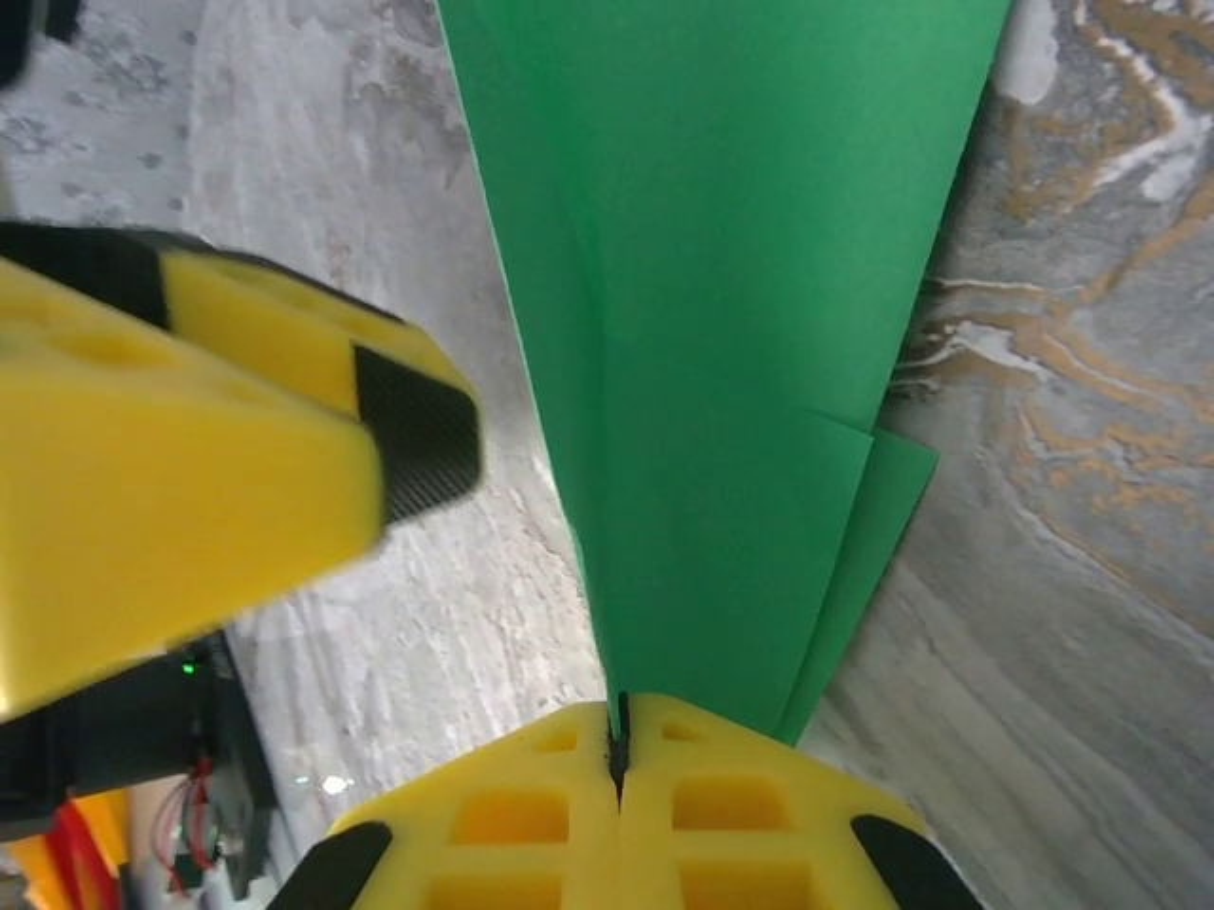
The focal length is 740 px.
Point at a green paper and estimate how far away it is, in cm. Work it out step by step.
Location: (900, 469)
Opposite edges: (822, 695), (908, 439)
Apparent size = √((908 - 822)² + (695 - 439)²) = 270 px
Actual size ≈ 3.6 cm
Distance = focal length · actual size / apparent size = 740 · 3.6 / 270 = 9.9 cm
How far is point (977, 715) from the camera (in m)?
0.085
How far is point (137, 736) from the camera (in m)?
0.353
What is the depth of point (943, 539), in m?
0.088
